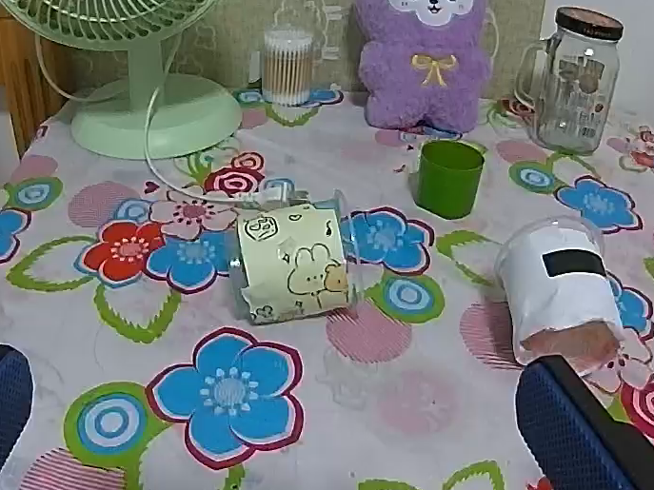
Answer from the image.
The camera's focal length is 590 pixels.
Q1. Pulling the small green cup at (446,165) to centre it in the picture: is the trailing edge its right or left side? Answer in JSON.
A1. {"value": "right"}

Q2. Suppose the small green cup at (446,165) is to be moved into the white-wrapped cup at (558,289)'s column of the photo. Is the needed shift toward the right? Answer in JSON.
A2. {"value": "yes"}

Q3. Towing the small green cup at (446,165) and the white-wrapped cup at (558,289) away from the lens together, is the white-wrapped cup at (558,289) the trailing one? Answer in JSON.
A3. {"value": "yes"}

